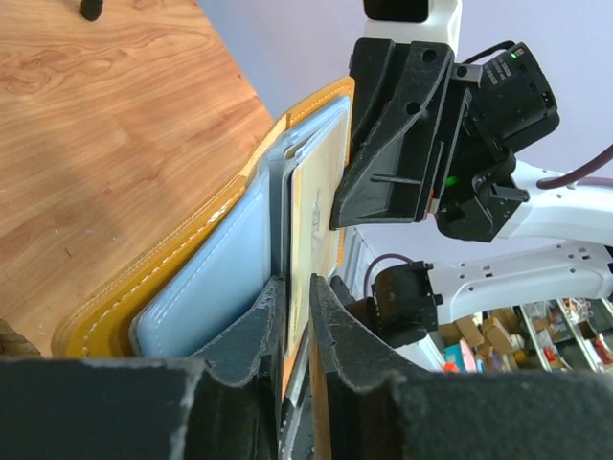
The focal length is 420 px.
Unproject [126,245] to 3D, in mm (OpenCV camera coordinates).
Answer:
(-146, 13, 334)

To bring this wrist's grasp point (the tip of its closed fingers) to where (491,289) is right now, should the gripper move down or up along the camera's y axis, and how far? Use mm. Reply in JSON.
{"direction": "down", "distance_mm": 50}

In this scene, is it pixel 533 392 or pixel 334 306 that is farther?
pixel 334 306

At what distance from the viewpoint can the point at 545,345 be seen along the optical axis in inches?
161.98

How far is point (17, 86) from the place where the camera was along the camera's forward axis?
0.307 metres

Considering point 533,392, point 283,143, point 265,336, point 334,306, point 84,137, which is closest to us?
point 533,392

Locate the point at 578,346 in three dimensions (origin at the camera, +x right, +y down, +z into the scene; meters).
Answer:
(2.618, 1.124, 3.962)

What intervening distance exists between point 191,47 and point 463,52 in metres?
0.407

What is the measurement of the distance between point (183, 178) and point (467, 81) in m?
0.296

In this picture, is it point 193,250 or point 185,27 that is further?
point 185,27

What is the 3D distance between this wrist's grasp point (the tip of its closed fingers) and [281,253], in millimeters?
20

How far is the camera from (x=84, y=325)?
3.20 inches

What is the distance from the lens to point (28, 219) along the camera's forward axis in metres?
0.272

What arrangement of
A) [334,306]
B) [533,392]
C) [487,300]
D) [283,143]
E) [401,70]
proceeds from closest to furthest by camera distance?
[533,392]
[334,306]
[283,143]
[401,70]
[487,300]

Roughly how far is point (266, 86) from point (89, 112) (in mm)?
402

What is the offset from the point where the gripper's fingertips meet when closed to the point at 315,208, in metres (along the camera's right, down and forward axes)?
(0.006, -0.027, 0.010)

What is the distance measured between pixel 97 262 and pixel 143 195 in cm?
8.7

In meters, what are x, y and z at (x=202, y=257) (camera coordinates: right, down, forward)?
(-0.026, 0.007, 0.102)

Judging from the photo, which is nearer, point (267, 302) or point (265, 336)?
point (265, 336)

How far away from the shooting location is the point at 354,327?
0.313 feet

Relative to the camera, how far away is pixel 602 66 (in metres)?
0.607

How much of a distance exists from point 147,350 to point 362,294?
0.645m

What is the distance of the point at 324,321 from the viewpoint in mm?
98

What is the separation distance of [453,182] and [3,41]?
0.370 meters

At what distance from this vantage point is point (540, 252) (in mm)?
484

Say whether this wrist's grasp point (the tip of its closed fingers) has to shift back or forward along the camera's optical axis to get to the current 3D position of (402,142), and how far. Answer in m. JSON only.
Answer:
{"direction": "forward", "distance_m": 0.076}

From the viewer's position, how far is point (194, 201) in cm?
43.2
